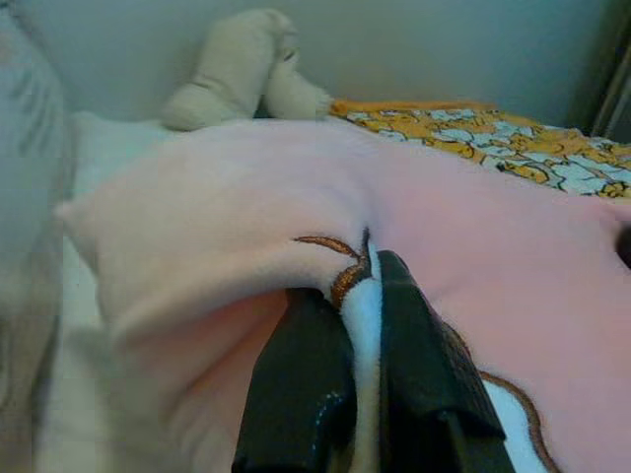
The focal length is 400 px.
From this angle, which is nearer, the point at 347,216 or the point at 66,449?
the point at 347,216

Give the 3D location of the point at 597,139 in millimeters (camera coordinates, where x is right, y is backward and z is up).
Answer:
(828, -1207, 292)

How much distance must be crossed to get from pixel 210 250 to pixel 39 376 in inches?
12.61

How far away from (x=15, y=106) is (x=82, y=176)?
0.207 m

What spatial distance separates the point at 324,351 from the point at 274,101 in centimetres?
107.0

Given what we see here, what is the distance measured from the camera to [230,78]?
969mm

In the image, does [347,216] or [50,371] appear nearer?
[347,216]

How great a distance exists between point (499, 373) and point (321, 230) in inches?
2.35

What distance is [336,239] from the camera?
0.075 m

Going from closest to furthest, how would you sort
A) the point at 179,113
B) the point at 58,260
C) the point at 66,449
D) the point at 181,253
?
the point at 181,253 < the point at 66,449 < the point at 58,260 < the point at 179,113

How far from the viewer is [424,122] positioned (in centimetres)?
123.2

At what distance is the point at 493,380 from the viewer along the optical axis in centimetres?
10.0

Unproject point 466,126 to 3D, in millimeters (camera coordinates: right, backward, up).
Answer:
(445, -1232, 336)

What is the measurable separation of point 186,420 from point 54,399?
0.870 ft

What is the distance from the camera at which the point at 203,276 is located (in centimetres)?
8.6

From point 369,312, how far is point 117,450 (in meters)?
0.290

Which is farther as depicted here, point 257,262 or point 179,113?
point 179,113

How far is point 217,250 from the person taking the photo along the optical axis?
89 millimetres

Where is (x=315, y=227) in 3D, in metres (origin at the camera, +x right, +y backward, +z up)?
(-0.001, -0.078, 0.002)

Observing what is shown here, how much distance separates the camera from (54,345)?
350 mm

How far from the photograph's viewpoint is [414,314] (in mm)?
67

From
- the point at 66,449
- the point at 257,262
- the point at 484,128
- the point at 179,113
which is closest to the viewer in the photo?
the point at 257,262

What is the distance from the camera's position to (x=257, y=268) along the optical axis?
0.074 meters
